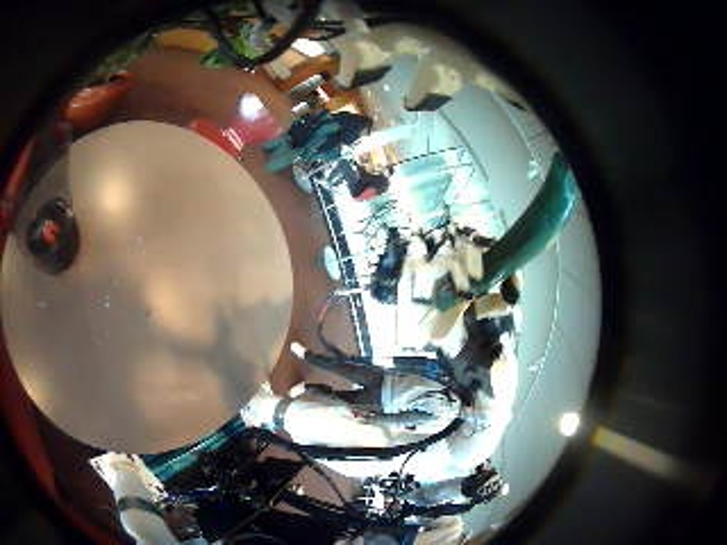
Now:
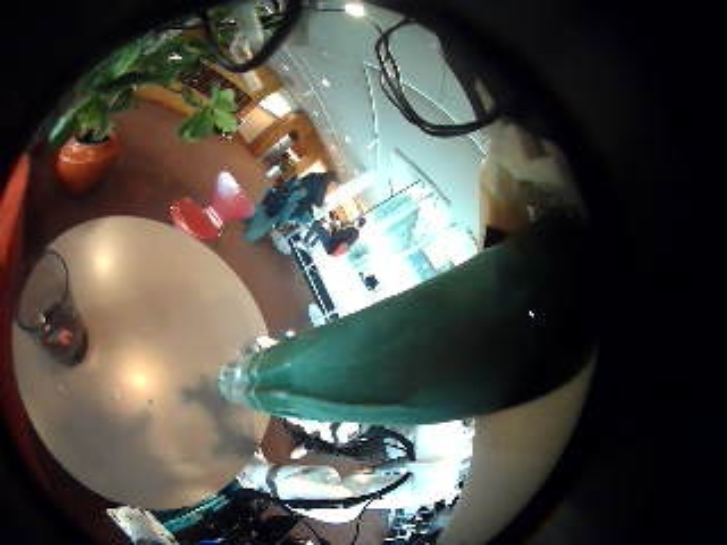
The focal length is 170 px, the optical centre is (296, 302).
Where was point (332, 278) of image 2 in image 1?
[352, 223]
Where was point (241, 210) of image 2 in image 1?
[265, 131]
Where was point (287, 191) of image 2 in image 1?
[315, 123]
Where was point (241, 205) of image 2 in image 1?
[266, 126]
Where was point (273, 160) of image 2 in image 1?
[301, 96]
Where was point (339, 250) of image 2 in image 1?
[365, 194]
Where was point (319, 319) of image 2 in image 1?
[332, 262]
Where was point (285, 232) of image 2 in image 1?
[307, 168]
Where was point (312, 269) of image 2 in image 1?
[332, 210]
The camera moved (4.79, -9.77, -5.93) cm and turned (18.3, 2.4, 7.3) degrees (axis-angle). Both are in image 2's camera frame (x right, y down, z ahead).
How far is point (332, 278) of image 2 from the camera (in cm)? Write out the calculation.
Same point in image 1: (352, 223)
Lens distortion: small
With the camera's turn undone = (352, 223) rotated by (-18.3, -2.4, -7.3) degrees = (333, 277)
Shift in x = 333 − 332 = 1 px, too small to triangulate
Depth by eye ≈ 355.6 cm
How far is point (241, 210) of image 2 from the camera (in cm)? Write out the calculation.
Same point in image 1: (265, 131)
Lens distortion: too large to triangulate
Depth by eye ≈ 123.5 cm
